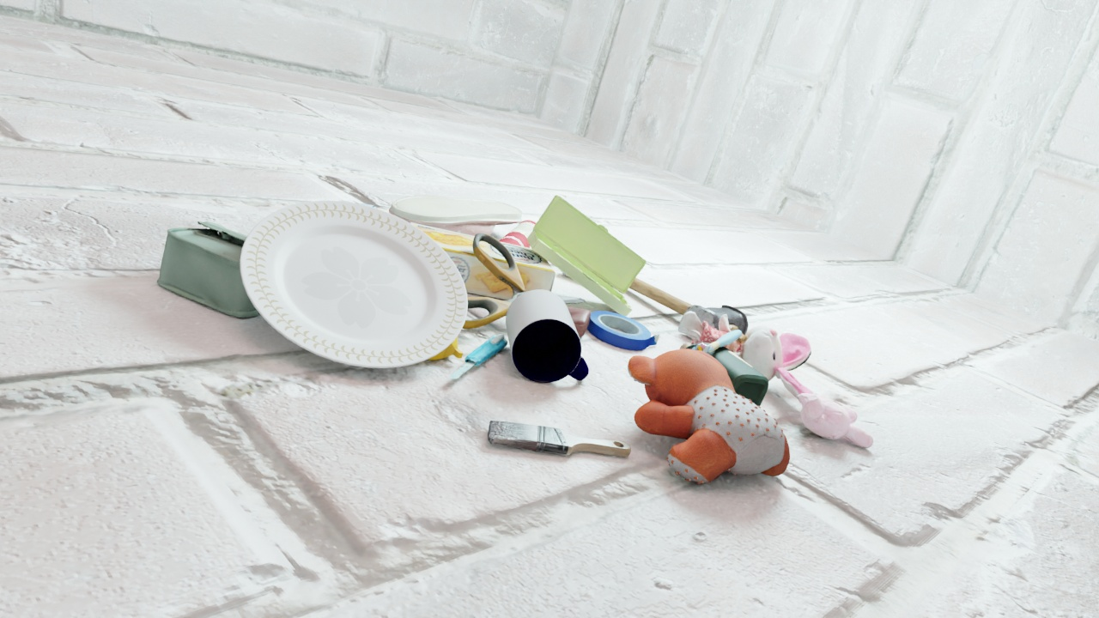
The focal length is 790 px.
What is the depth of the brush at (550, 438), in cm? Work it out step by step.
Edge pixels: (487, 431), (630, 451)
Real span across the line of sight: about 13.9 cm
Span in pixels = sqrt((630 - 487)^2 + (451 - 431)^2) = 144 px
Distance = focal length * real span / span in pixels = 790 * 13.9 / 144 = 76.3 cm
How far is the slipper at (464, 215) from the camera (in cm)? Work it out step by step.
Edge pixels: (389, 208), (521, 220)
Real span across the line of sight: about 22.9 cm
Span in pixels = sqrt((521 - 389)^2 + (220 - 208)^2) = 133 px
Distance = focal length * real span / span in pixels = 790 * 22.9 / 133 = 136.0 cm
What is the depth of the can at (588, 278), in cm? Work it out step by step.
Edge pixels: (559, 275), (609, 284)
Real span across the line of sight: about 8.4 cm
Span in pixels = sqrt((609 - 559)^2 + (284 - 275)^2) = 51 px
Distance = focal length * real span / span in pixels = 790 * 8.4 / 51 = 130.1 cm
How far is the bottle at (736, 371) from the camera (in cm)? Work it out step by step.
Edge pixels: (709, 353), (765, 394)
Real span across the line of sight: about 8.7 cm
Span in pixels = sqrt((765 - 709)^2 + (394 - 353)^2) = 69 px
Distance = focal length * real span / span in pixels = 790 * 8.7 / 69 = 99.6 cm
